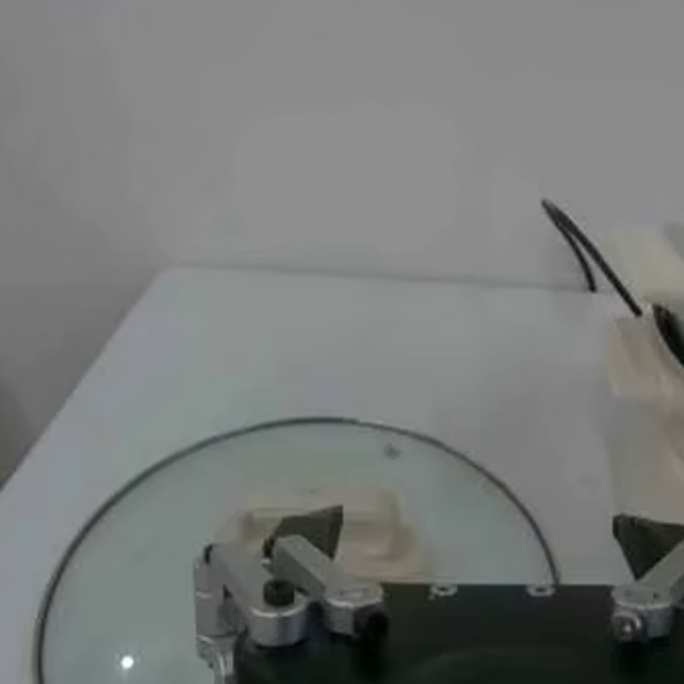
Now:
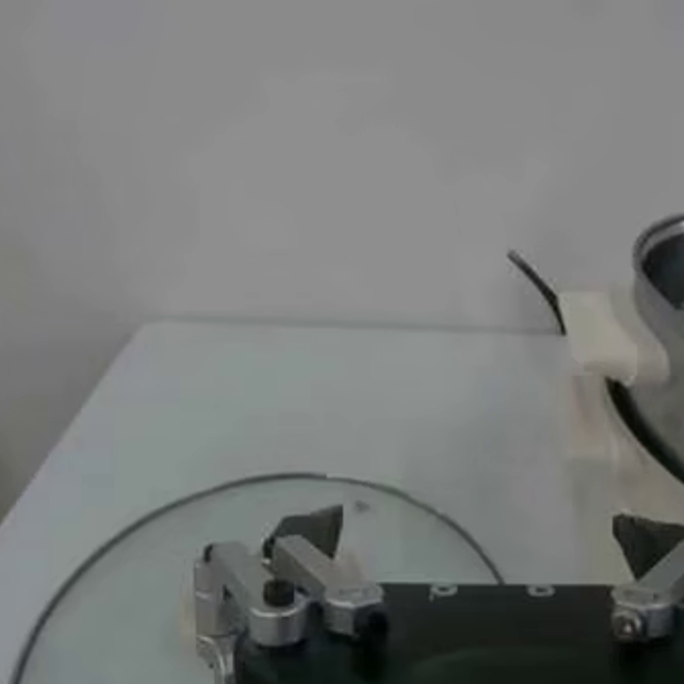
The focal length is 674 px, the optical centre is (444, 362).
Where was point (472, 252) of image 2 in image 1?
[503, 204]
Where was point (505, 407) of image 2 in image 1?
[534, 361]
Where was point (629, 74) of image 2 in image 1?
[674, 19]
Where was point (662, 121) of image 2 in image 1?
out of view
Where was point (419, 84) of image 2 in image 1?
[456, 24]
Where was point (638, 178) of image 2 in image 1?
[676, 131]
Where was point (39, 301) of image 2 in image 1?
[60, 243]
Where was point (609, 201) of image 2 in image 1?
[646, 153]
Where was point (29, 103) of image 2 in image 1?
[54, 34]
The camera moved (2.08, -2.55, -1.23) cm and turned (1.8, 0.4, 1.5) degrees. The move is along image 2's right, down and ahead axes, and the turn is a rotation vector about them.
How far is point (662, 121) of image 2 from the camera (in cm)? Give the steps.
In image 1: out of view, so can't triangulate
Depth: about 62.1 cm
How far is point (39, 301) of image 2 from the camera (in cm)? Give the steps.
In image 1: (60, 243)
Lens distortion: small
Without the rotation = (60, 243) rotated by (-1.8, -0.4, -1.5) degrees = (53, 274)
Parallax in y = 274 - 301 = -27 px
Pixels from centre = 274 - 362 = -88 px
Depth = (focal length * move down - pixels from centre * move ahead) / parallax = (674 * (-2.55) - (-88) * (-1.23)) / (-27) = (-1718.7 - 108.24) / (-27) = -1826.94 / (-27) = 67.7 cm
